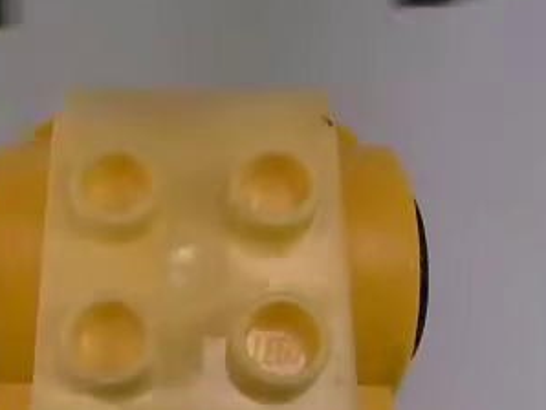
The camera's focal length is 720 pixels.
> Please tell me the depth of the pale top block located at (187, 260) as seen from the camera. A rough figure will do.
75 mm
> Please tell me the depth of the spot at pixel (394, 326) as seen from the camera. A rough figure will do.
88 mm
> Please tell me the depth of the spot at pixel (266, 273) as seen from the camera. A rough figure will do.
76 mm
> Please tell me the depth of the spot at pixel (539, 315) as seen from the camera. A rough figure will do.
123 mm
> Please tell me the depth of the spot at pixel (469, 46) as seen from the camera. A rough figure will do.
150 mm
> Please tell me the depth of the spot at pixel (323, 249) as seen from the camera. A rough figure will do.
79 mm
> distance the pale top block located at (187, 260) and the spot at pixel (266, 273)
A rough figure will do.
8 mm
